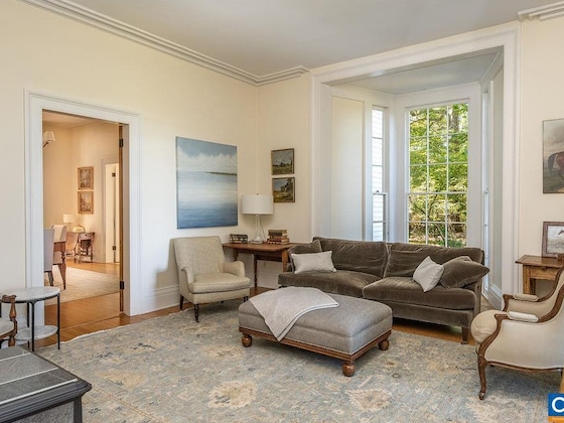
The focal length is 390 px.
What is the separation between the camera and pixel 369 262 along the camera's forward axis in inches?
189

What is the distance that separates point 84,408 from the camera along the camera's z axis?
2.49 m

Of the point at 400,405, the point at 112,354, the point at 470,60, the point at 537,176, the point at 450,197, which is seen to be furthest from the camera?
the point at 450,197

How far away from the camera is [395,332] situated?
3878mm

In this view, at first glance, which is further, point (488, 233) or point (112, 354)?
point (488, 233)

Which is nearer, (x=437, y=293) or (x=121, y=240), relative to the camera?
(x=437, y=293)

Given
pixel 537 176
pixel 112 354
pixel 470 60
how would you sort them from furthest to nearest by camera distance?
1. pixel 470 60
2. pixel 537 176
3. pixel 112 354

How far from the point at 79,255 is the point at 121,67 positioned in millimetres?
5894

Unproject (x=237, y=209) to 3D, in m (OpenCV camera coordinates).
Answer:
(-0.67, -0.02, 5.92)

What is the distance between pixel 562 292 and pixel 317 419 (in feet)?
5.42

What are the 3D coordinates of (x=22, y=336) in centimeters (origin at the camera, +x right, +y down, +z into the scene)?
(-222, 108, 344)

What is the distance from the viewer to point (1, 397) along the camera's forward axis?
1.67 metres

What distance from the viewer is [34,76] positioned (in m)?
3.81

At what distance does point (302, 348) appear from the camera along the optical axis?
320 centimetres

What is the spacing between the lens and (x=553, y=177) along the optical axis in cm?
393

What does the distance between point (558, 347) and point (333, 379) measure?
1.46 m

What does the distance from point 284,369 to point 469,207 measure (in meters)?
4.55

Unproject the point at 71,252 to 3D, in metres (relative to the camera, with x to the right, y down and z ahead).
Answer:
(-4.81, 0.93, 9.09)

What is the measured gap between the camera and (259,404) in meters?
2.49

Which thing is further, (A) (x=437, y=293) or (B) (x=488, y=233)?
(B) (x=488, y=233)

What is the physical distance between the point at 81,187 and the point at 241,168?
5059 millimetres

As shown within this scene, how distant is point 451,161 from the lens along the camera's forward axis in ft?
21.5

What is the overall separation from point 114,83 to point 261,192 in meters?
2.67
